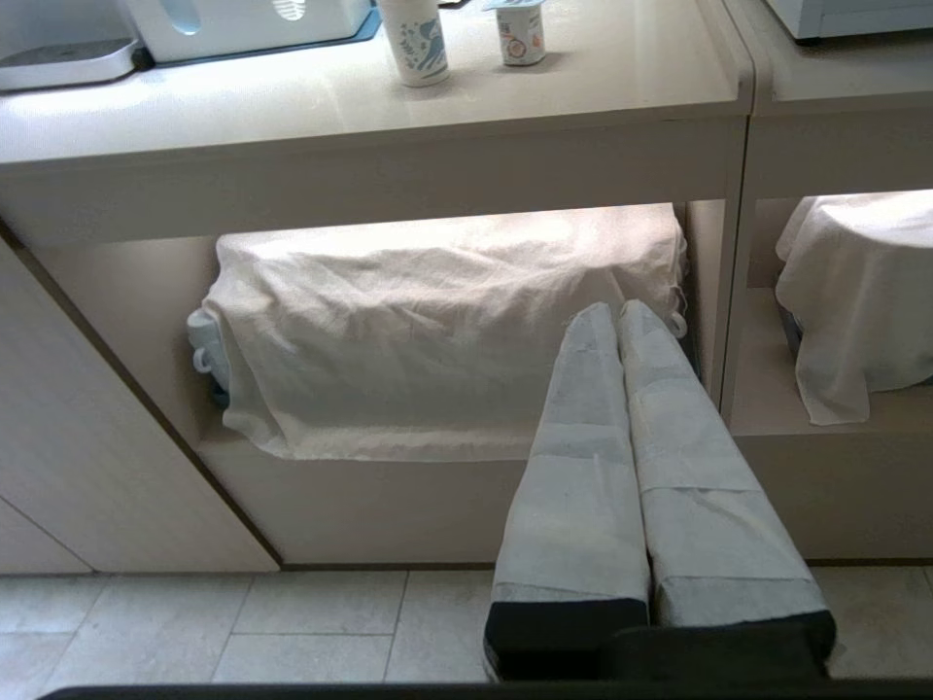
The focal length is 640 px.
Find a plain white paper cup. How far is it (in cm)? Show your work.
Pixel: (420, 64)
Opposite edges: (389, 45), (442, 35)
Apparent span = √((442 − 389)² + (45 − 35)²) = 54 px
Physical span ≈ 5.5 cm
Distance = focal length × physical span ÷ apparent span = 640 × 5.5 ÷ 54 = 65.2 cm
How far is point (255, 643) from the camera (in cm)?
119.5
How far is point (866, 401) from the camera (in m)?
0.916
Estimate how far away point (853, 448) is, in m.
0.931
